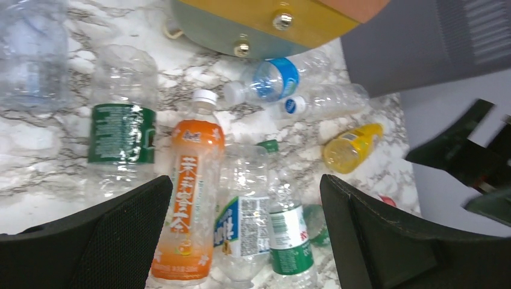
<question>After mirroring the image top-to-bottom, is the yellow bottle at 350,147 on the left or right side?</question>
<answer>Right</answer>
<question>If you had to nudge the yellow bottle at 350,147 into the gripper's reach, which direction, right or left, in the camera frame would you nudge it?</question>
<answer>Left</answer>
